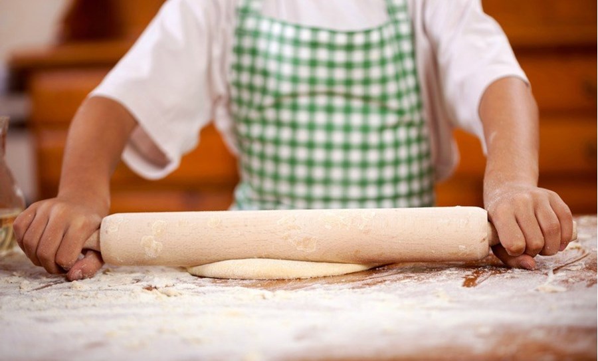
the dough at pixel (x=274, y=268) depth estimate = 792 mm
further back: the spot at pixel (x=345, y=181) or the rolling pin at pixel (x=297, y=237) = The spot at pixel (x=345, y=181)
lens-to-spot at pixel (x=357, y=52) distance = 1059 mm
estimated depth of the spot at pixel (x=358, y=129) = 1069 mm
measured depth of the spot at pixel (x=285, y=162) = 1081 mm
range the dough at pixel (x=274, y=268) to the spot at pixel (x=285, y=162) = 304 mm
